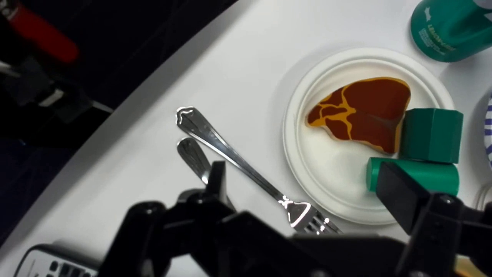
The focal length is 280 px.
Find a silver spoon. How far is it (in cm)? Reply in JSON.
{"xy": [190, 151], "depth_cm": 25.0}
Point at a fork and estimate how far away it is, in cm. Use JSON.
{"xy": [308, 221], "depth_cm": 24.8}
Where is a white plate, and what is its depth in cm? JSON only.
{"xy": [327, 161], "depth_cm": 25.1}
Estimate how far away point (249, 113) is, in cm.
25.5
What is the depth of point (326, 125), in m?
0.241
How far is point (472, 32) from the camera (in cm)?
21.6
